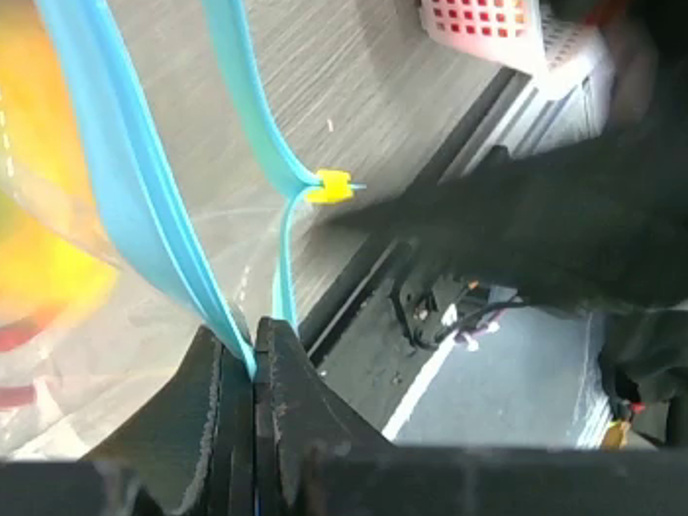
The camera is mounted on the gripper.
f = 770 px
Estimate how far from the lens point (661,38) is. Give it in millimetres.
about 175 millimetres
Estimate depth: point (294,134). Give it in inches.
about 18.8 inches
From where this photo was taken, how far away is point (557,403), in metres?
about 0.939 metres
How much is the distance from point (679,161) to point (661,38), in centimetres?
about 6.0 centimetres
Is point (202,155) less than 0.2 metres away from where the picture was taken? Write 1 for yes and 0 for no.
0
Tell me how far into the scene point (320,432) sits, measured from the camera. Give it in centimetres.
about 8.7 centimetres
